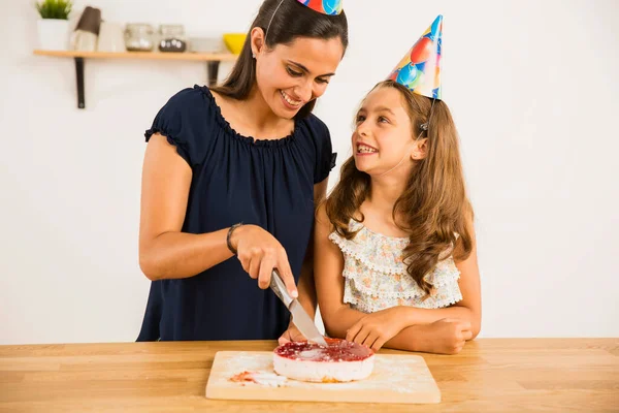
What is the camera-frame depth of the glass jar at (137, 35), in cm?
318.0
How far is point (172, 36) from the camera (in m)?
3.195
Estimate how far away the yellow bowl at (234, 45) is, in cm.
321.1
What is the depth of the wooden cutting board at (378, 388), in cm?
116.9
